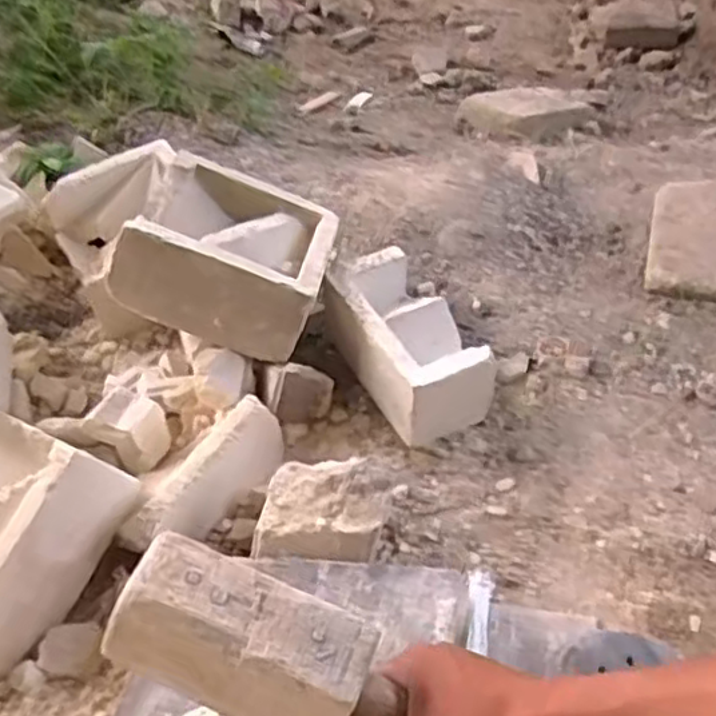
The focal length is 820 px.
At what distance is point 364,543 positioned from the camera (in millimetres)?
700

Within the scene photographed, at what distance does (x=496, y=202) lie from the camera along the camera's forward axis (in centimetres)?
113.7

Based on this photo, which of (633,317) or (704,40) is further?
(704,40)

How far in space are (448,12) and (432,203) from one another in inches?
45.91

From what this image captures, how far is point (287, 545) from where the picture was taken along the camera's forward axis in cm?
70.1

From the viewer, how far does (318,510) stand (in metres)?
0.705

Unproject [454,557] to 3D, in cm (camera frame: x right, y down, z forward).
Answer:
(9.1, 18.6, 76.6)

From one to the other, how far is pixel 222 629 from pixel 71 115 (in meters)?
1.045

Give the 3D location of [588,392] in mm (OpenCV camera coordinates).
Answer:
(250, 37, 874)

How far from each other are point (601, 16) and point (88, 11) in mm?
1154

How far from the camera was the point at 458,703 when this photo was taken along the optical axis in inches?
17.94

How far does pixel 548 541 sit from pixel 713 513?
160 millimetres

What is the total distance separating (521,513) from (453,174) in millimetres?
563

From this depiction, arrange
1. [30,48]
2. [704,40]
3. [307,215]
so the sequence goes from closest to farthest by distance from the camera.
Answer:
[307,215], [30,48], [704,40]

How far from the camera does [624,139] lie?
1519 mm

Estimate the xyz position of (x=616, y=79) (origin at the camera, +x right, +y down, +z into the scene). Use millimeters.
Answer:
(564, -608, 1738)

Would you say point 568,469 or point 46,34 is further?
point 46,34

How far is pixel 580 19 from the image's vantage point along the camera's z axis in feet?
6.336

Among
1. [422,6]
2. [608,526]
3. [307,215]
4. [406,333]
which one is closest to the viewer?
[608,526]

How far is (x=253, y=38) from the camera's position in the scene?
188.7 centimetres

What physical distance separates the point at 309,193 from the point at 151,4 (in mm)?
1009

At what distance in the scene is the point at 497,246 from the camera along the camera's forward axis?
1.057 m

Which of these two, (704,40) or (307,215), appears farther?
(704,40)
